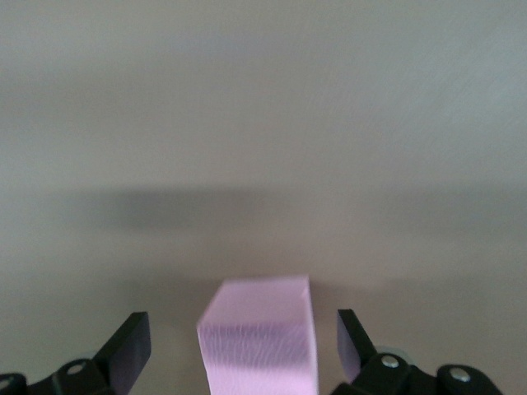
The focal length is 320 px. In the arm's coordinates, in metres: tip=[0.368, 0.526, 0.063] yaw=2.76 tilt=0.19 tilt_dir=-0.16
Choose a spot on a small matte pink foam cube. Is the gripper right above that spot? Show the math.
Small matte pink foam cube: pixel (255, 327)
Going straight down, the gripper lands at: (244, 314)
Gap right in the image: about 0.008 m
Gap up in the image: about -0.001 m
Image right, in the arm's axes = (cos(yaw), sin(yaw)) = (cos(2.76), sin(2.76)) = (-0.928, 0.372)
Image up, in the arm's axes = (-sin(yaw), cos(yaw)) = (-0.372, -0.928)
Move = gap right * image right + gap up * image up = 0.008 * (-0.928, 0.372) + (-0.001) * (-0.372, -0.928) = (-0.007, 0.004) m
Goal = tip + move = (0.368, 0.526) + (-0.007, 0.004) = (0.361, 0.530) m
Distance to move = sqrt((-0.007)^2 + 0.004^2) = 0.008 m
Lined up (within 0.02 m)? 0.008 < 0.02, so yes
